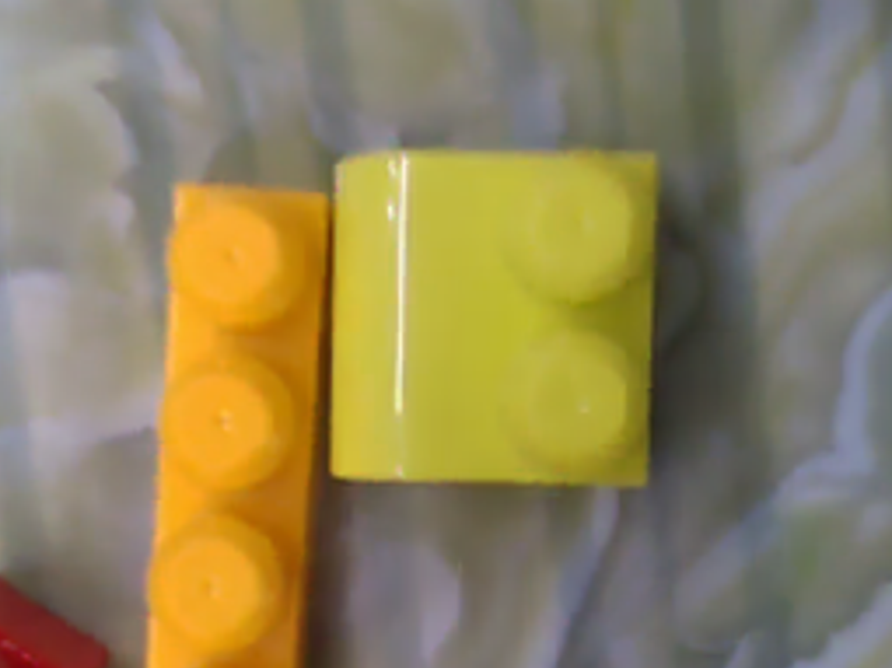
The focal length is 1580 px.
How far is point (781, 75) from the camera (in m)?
0.33
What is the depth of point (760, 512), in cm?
33.7
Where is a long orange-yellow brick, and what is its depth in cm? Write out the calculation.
Pixel: (225, 498)
Opposite edges: (160, 496), (313, 506)
Span in pixels = √((313 − 160)² + (506 − 496)²) = 153 px
Physical span ≈ 3.1 cm
Depth = focal length × physical span / span in pixels = 1580 × 3.1 / 153 = 32.0 cm
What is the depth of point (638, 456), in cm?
29.6
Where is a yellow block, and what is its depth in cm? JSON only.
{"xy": [494, 320], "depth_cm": 29.7}
